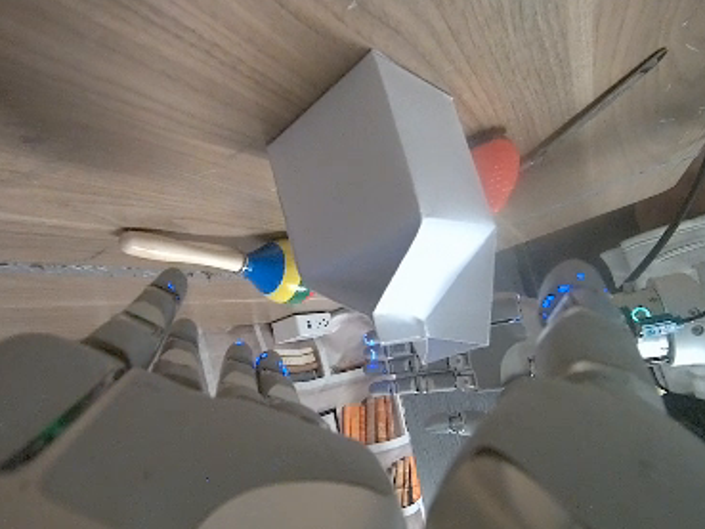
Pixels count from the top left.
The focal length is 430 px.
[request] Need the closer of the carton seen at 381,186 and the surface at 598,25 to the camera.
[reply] carton seen at 381,186
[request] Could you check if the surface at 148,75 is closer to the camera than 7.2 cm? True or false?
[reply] false
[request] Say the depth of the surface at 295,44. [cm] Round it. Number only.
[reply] 18
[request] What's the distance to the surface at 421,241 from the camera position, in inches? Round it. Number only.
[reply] 7
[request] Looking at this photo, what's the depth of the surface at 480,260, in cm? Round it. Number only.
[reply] 23
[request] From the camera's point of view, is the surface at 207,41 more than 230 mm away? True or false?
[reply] false
